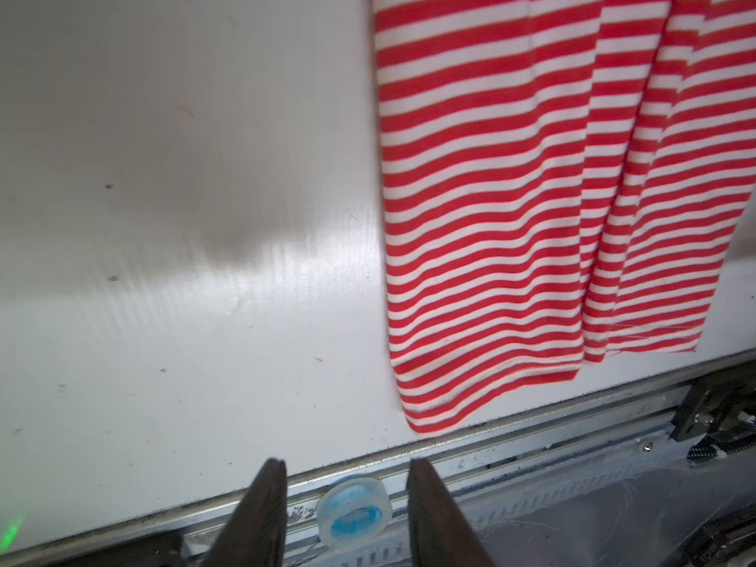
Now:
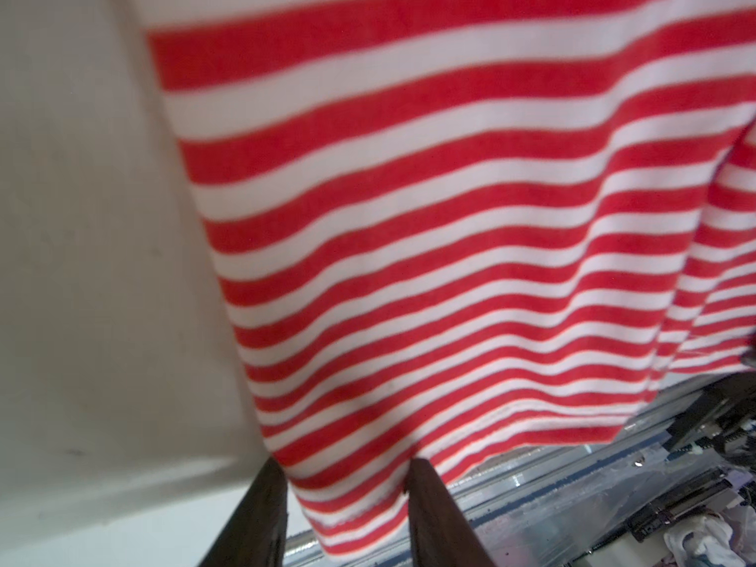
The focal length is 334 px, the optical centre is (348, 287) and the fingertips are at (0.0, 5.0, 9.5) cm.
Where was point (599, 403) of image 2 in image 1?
[559, 355]
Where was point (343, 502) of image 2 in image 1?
[428, 397]
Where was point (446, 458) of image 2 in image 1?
[479, 388]
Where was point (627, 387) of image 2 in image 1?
[572, 342]
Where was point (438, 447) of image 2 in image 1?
[474, 380]
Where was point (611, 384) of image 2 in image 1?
[560, 344]
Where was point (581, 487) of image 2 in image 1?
[595, 464]
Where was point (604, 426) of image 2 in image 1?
[565, 374]
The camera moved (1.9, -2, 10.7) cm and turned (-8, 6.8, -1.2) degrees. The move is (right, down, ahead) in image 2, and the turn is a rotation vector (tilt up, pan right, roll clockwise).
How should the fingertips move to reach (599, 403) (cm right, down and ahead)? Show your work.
Same point in image 1: (559, 355)
Lens distortion: small
With the camera's turn undone = (559, 355) rotated by (8, -6.8, 1.2) degrees = (503, 308)
Disparity in x = 503 - 599 = -96 px
Pixels from centre = 503 - 348 = 155 px
Depth = (focal length * move right - pixels from centre * move ahead) / disparity = (334 * 1.9 - 155 * 10.7) / (-96) = (634.6 - 1658.5) / (-96) = -1023.9 / (-96) = 10.7 cm
Right of the camera ~ 8.1 cm
Down from the camera ~ 3.5 cm
Offset = (right, down, depth) - fingertips = (8.1, 3.5, 10.7) - (0.0, 5.0, 9.5) = (8.1, -1.5, 1.2) cm
Between the fingers? no
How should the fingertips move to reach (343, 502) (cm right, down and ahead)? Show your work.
Same point in image 1: (428, 397)
Lens distortion: small
With the camera's turn undone = (428, 397) rotated by (8, -6.8, 1.2) degrees = (383, 347)
Disparity in y = 347 - 502 = -155 px
Pixels from centre = 347 - 287 = 60 px
Depth = (focal length * move down - pixels from centre * move ahead) / disparity = (334 * (-2) - 60 * 10.7) / (-155) = (-668 - 642) / (-155) = -1310 / (-155) = 8.5 cm
Right of the camera ~ -0.1 cm
Down from the camera ~ 5.1 cm
Offset = (right, down, depth) - fingertips = (-0.1, 5.1, 8.5) - (0.0, 5.0, 9.5) = (-0.1, 0.1, -1.0) cm
Between the fingers? yes
